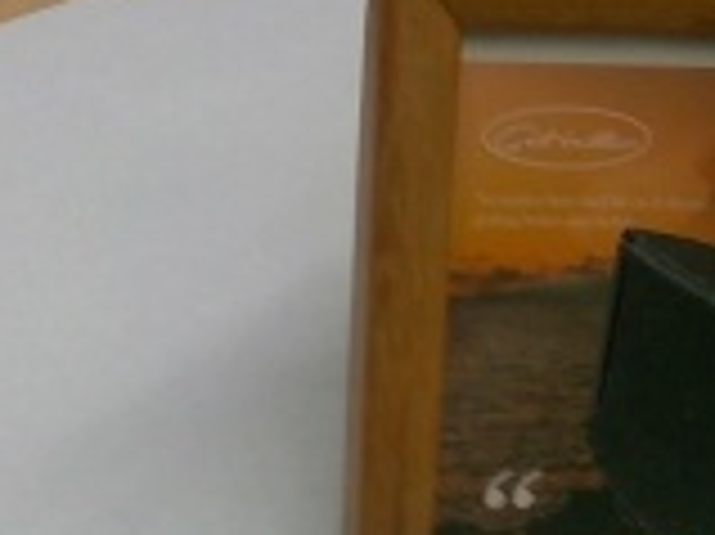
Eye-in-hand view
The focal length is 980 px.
How far does the camera sit from the spot at pixel (555, 222)?
(A) 0.107 m (B) 0.177 m
-> (B) 0.177 m
What's the distance from my viewpoint to the spot at pixel (159, 11)?
(A) 0.997 m (B) 0.471 m (C) 0.223 m
-> (B) 0.471 m
When you look at this picture and think about how far things are from the camera, which would you say is nearer, the spot at pixel (379, 173) or the spot at pixel (200, 15)?
(A) the spot at pixel (200, 15) (B) the spot at pixel (379, 173)
-> (B) the spot at pixel (379, 173)
The spot at pixel (541, 110) is how far from the spot at pixel (555, 222)?
(A) 0.123 m (B) 0.066 m (C) 0.019 m (D) 0.036 m
-> (C) 0.019 m
Estimate the camera's range to the spot at pixel (344, 357).
(A) 1.136 m (B) 2.350 m (C) 0.266 m (D) 0.550 m
-> (C) 0.266 m
